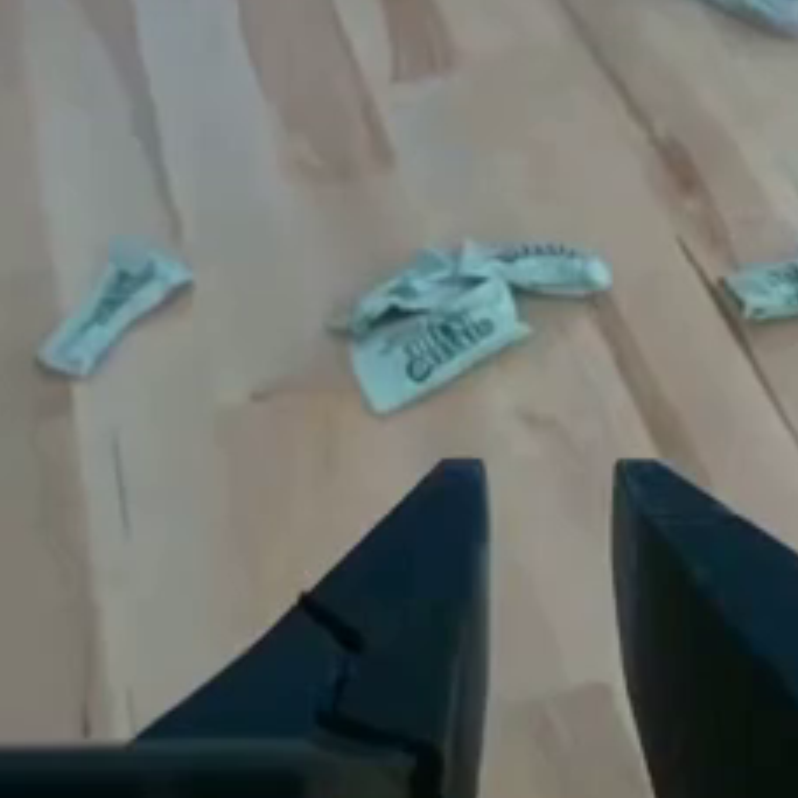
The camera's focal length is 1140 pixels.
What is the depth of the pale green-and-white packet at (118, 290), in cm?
40.1
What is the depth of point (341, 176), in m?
0.444
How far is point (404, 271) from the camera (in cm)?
41.2
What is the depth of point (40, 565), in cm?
34.1
